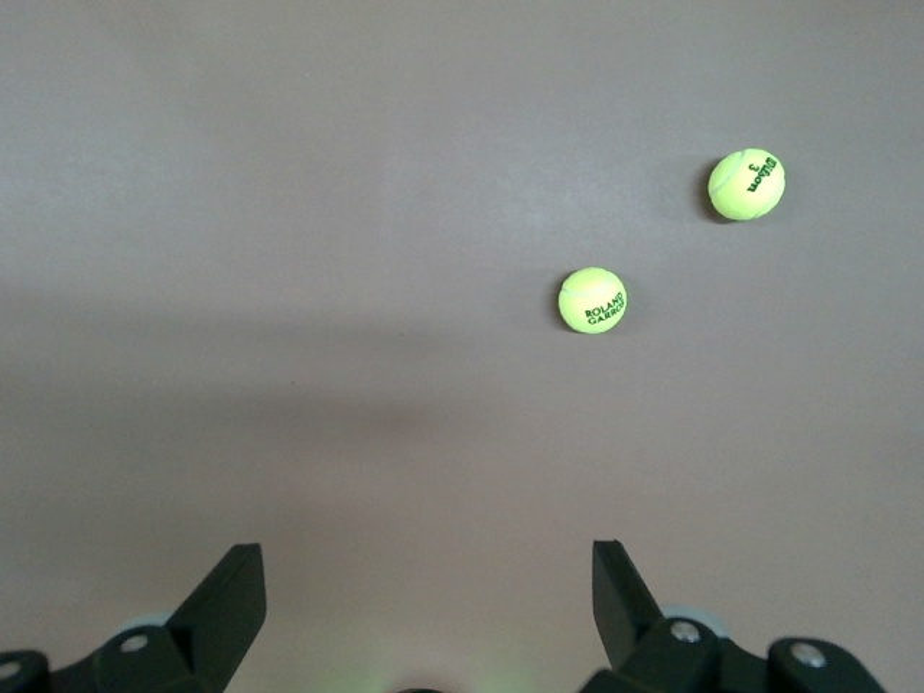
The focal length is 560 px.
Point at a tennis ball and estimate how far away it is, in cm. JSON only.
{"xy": [748, 179], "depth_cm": 53.5}
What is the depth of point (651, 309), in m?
0.616
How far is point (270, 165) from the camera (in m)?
0.599
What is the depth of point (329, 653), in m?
0.697
